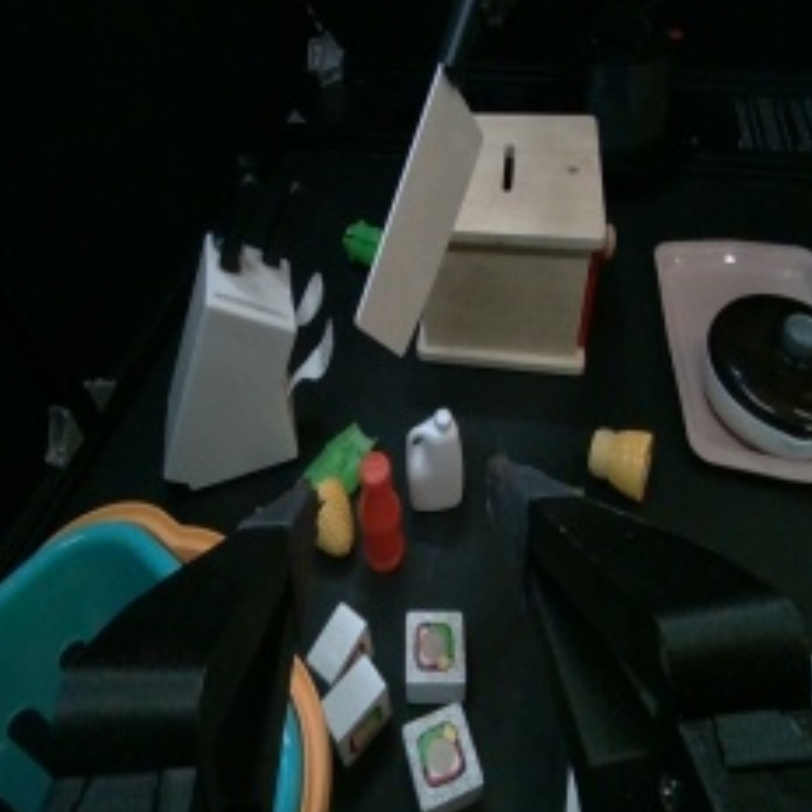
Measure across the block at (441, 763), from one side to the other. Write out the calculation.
Actual size ≈ 3.1 cm
Edges: (410, 771), (474, 755)
Size in the image = √((474 − 410)² + (771 − 755)²) = 66 px
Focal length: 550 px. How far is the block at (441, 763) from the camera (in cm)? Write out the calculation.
Distance from the camera = focal length × actual size / size in the image = 550 × 3.1 / 66 = 25.8 cm
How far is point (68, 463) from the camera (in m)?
0.38
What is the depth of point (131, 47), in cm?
41.4
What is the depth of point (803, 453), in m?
0.32
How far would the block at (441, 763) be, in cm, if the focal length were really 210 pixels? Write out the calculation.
Distance from the camera = focal length × actual size / size in the image = 210 × 3.1 / 66 = 9.9 cm
